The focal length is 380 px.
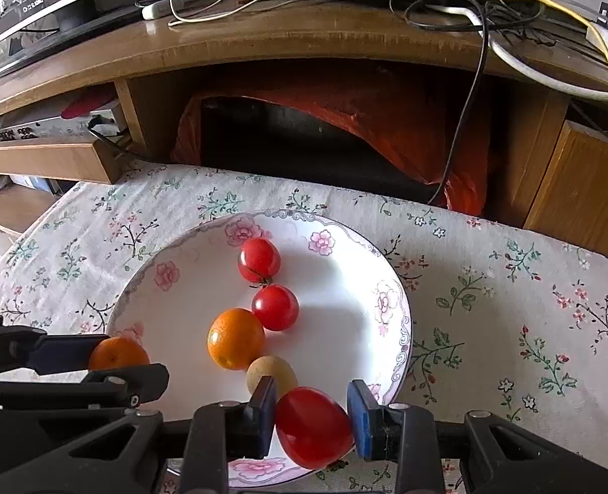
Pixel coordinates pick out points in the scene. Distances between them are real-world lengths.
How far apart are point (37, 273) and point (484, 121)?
522mm

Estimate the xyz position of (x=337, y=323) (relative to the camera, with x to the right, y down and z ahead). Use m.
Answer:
(0.020, 0.047, 0.229)

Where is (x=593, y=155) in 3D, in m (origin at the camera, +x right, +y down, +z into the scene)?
(0.207, -0.075, 0.207)

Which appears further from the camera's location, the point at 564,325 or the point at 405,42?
the point at 405,42

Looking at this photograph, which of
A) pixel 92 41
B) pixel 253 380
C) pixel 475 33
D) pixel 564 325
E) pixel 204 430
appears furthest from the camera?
pixel 92 41

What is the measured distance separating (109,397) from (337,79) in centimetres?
36.6

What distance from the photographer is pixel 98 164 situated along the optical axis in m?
0.364

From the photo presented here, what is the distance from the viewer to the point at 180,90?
1.341 feet

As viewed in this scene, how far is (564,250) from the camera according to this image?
252 millimetres

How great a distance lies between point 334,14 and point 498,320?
11.48 inches

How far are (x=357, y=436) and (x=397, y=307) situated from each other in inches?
4.34

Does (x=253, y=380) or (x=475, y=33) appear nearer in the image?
(x=253, y=380)

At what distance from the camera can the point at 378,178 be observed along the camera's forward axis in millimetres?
380

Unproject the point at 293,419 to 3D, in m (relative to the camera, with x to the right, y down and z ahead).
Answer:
(-0.004, 0.059, 0.119)

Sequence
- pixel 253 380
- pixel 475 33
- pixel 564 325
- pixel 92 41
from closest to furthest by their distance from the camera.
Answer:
pixel 253 380 → pixel 564 325 → pixel 475 33 → pixel 92 41

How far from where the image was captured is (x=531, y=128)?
316 mm

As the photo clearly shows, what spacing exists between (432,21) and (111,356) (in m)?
0.335

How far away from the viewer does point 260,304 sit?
0.221 meters

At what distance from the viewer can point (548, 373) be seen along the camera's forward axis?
0.625 feet

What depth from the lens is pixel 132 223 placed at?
0.332 m

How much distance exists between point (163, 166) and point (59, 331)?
0.704 ft

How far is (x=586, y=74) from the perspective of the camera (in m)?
0.212
